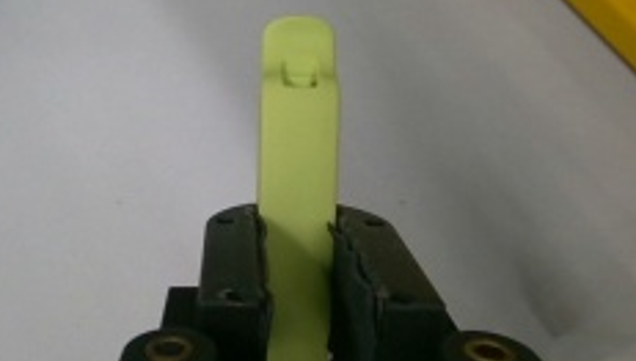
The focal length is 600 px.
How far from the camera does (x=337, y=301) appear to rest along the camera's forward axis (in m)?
0.088

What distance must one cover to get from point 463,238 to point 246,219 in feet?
0.434

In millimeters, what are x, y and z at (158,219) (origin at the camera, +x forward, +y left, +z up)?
(217, 60, -14)

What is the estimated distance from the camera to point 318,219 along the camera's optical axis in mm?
88

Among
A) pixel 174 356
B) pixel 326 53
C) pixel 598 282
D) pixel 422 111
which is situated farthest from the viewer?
pixel 422 111

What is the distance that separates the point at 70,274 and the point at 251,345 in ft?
0.546

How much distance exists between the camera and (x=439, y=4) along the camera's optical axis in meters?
0.234

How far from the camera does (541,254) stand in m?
0.206

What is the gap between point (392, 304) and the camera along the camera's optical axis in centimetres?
7.3

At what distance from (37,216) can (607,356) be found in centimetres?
20.4

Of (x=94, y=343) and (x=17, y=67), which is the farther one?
(x=17, y=67)

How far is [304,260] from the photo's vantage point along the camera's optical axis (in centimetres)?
8.9

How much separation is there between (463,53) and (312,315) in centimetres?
16.1

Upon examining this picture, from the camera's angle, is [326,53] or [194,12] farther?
[194,12]

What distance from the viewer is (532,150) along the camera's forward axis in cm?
21.6

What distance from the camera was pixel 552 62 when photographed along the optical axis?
225mm

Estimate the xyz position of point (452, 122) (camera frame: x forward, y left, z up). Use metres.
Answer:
(0.221, -0.046, 0.020)

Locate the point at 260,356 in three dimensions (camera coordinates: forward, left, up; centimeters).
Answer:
(7.2, 0.7, -2.2)

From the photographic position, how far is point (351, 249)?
85mm

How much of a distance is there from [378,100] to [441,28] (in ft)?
0.117

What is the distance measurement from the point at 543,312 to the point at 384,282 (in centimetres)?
14.2

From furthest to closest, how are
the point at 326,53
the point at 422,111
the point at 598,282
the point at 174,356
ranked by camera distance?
the point at 422,111, the point at 598,282, the point at 326,53, the point at 174,356

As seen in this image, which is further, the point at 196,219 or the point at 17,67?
the point at 17,67
